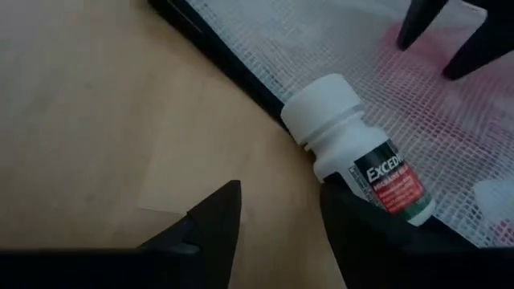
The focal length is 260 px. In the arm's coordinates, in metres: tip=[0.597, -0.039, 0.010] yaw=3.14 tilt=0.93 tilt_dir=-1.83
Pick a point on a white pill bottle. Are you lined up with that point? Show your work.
White pill bottle: pixel (358, 164)
Going straight down, the gripper lands at: (283, 192)
Offset right in the image ≈ 0.020 m
Offset up in the image ≈ 0.004 m
Image right, in the arm's axes = (cos(yaw), sin(yaw)) = (cos(3.14), sin(3.14)) = (-1.000, 0.002)
Image up, in the arm's axes = (-sin(yaw), cos(yaw)) = (-0.002, -1.000)
Move = offset right * image right + offset up * image up = 0.020 * (-1.000, 0.002) + 0.004 * (-0.002, -1.000) = (-0.020, -0.004) m
Goal = tip + move = (0.597, -0.039) + (-0.020, -0.004) = (0.577, -0.043) m
Distance to move = sqrt((-0.020)^2 + (-0.004)^2) = 0.02040 m
Lined up (within 0.02 m)? 0.02040 >= 0.02, so no
